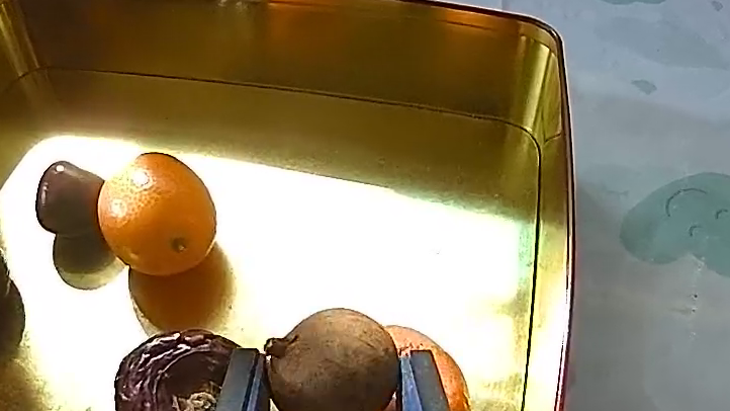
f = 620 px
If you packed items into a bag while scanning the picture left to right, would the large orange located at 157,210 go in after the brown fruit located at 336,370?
no
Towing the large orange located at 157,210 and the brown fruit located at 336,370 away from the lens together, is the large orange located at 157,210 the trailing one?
no
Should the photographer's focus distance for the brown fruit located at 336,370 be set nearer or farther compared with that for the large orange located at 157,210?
nearer
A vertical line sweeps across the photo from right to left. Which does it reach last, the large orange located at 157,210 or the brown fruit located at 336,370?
the large orange
